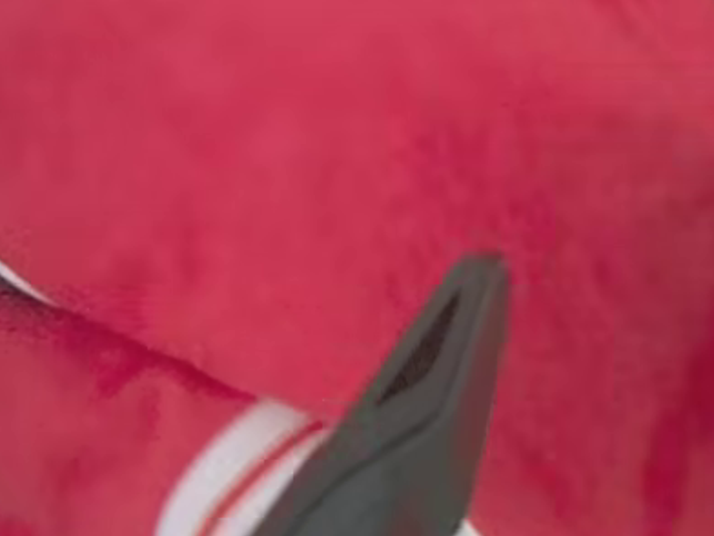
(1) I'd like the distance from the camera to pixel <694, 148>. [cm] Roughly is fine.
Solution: 14
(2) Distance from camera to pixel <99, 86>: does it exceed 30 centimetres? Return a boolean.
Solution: False
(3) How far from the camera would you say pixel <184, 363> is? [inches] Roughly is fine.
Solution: 7
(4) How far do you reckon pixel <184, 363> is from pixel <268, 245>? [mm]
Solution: 27
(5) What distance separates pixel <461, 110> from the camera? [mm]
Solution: 161
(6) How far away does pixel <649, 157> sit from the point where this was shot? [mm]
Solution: 146
